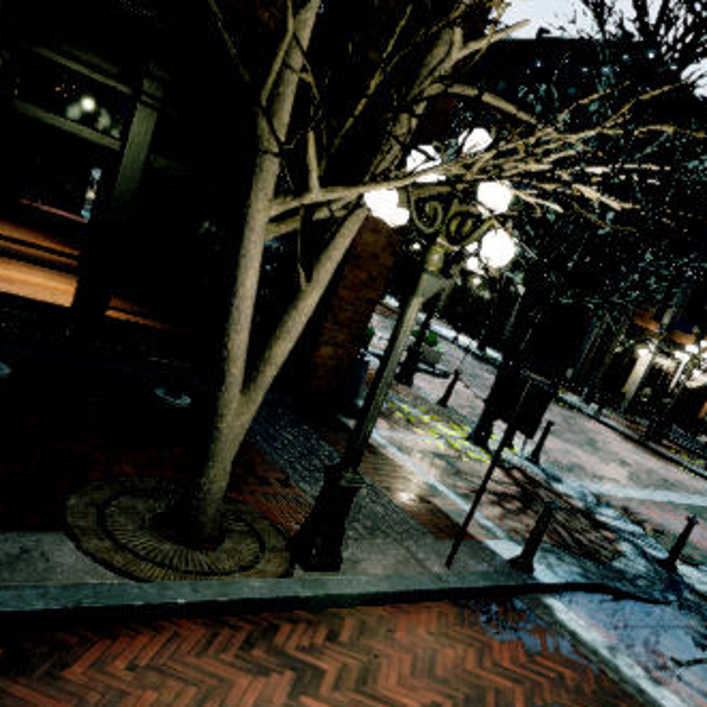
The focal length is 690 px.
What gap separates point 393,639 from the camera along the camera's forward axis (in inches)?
207

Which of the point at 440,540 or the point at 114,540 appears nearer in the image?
the point at 114,540

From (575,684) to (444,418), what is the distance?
316 inches

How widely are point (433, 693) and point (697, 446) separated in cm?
2523

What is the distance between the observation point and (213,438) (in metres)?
5.35

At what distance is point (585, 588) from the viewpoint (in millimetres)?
7589

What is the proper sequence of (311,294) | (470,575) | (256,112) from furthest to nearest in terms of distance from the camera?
(470,575)
(311,294)
(256,112)

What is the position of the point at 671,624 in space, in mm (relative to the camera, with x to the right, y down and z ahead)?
(3840, 3271, 7582)

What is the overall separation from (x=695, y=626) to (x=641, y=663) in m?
1.99

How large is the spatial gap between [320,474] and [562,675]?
350 cm

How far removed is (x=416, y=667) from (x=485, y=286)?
30738 millimetres

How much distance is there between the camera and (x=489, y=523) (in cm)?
834

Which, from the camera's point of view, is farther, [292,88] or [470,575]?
[470,575]

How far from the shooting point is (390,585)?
5.81 metres

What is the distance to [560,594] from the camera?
730 centimetres

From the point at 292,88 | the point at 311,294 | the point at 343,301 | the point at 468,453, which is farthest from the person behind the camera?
the point at 468,453

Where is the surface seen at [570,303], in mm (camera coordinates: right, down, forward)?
(3667, -778, 11356)

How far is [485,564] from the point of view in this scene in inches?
277

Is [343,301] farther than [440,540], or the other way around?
[343,301]

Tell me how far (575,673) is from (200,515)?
358 cm

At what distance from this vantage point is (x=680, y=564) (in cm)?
1011

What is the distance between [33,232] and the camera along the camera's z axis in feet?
52.2

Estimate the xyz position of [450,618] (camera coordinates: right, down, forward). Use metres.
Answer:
(0.90, 2.43, 5.93)
